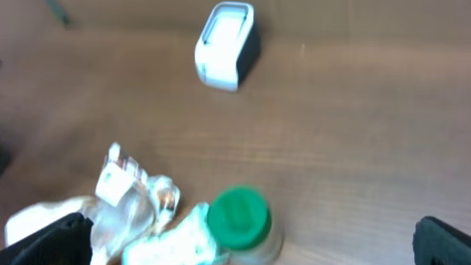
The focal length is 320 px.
Distance between end-effector fingertips and the green cap seen at column 239, row 217, in centimetres? Number only.
24.9
If I wanted my jaws lined up with the white label seen at column 116, row 182, how far would I slide sideways, in centimetres? Number only. Positive means right.
-20.1
Is the gripper going to be short of the white label seen at column 116, row 182 even after moving 61 centimeters in the direction it points? True or false?
False.
